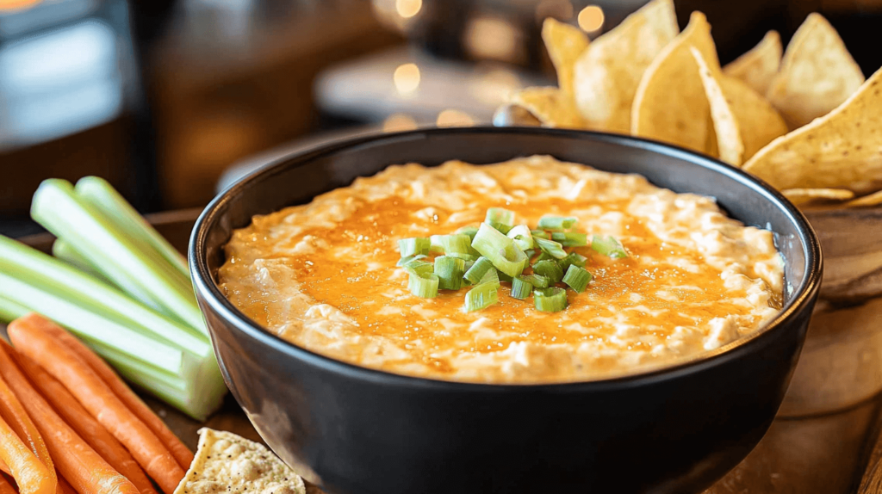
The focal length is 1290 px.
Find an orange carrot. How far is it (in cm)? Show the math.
Location: (121, 392)
Endpoints: (35, 314), (192, 460)
Size in the image = sqrt((192 - 35)^2 + (460 - 314)^2) = 214 px
Real size ≈ 6.1 cm
Distance from the camera = focal length * real size / size in the image = 1290 * 6.1 / 214 = 36.8 cm
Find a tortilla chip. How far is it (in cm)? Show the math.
Location: (676, 92)
Endpoints: (666, 142), (696, 11)
Size in the image = sqrt((696 - 666)^2 + (142 - 11)^2) = 134 px
Real size ≈ 4.4 cm
Distance from the camera = focal length * real size / size in the image = 1290 * 4.4 / 134 = 42.4 cm
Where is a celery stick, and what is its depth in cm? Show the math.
Location: (112, 250)
Endpoints: (36, 191), (206, 330)
Size in the image = sqrt((206 - 36)^2 + (330 - 191)^2) = 220 px
Real size ≈ 7.0 cm
Distance from the camera = focal length * real size / size in the image = 1290 * 7.0 / 220 = 41.0 cm
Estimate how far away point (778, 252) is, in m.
0.339
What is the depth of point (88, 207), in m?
0.415
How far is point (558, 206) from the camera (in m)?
0.372
